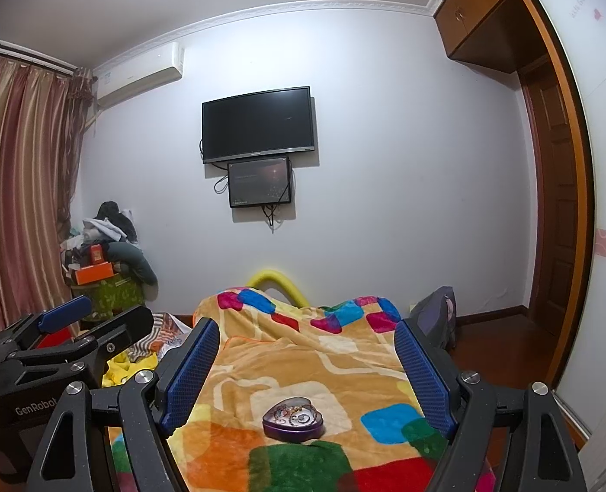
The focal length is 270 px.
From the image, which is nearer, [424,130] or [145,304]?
[424,130]

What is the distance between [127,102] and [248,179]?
1.36 meters

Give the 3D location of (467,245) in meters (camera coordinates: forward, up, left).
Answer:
(1.620, 0.009, -1.149)

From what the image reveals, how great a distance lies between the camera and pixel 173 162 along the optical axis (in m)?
1.67

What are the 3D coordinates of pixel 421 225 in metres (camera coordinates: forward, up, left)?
(1.624, 0.135, -0.775)

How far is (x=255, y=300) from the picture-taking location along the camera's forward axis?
0.97 m

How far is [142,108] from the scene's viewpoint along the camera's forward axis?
63.65 inches

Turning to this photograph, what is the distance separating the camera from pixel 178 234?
1747 millimetres

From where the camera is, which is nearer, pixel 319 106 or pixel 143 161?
pixel 319 106

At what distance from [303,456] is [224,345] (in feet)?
1.68

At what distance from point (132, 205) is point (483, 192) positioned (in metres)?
2.58

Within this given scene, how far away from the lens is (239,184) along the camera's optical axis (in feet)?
5.21

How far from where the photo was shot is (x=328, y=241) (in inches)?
66.33

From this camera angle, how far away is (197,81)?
5.136 feet

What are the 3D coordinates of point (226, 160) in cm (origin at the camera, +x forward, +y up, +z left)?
(160.0, 54.6, 48.4)

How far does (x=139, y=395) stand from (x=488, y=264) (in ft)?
6.94

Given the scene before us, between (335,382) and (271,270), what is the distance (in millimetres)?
1266

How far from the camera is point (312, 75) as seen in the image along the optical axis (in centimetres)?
151.6

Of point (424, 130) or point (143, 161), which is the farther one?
point (143, 161)

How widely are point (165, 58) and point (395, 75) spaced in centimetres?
164.7

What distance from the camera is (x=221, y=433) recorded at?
1.151ft
